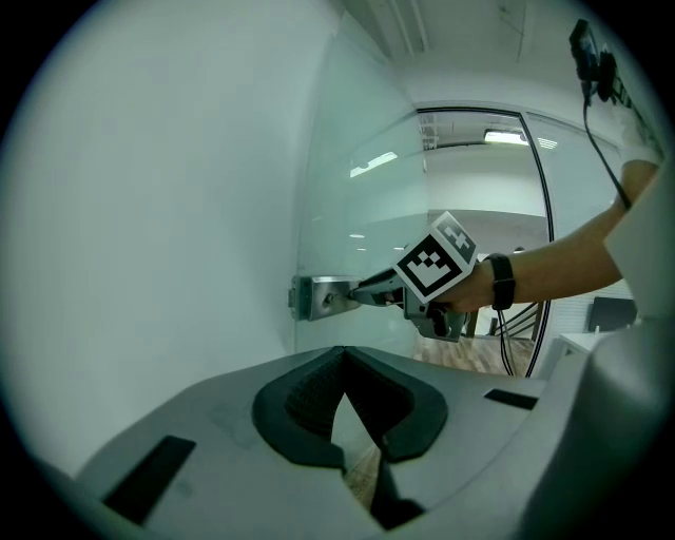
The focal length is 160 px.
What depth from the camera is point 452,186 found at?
2315mm

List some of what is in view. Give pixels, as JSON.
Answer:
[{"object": "glass door", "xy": [359, 179]}, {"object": "lock plate", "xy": [314, 297]}]

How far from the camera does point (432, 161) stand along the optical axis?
2425 mm

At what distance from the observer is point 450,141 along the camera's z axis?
212.5 cm

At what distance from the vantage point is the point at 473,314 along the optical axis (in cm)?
212.2

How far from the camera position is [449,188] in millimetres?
2346

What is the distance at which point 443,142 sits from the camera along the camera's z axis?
2.194 meters

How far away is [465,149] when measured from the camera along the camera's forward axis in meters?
2.092

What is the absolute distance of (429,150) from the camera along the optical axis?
2.411 metres
